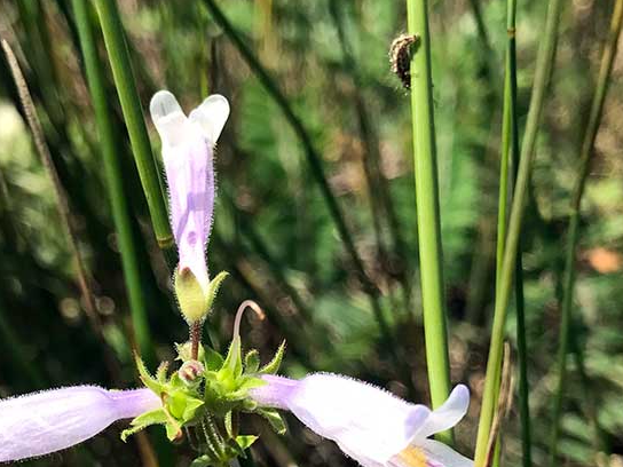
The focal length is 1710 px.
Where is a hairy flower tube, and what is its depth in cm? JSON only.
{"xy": [4, 430], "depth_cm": 15.9}
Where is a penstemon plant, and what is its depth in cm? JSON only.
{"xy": [203, 380], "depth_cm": 15.3}
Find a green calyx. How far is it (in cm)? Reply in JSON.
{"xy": [206, 393], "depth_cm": 15.3}
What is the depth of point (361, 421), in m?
0.152
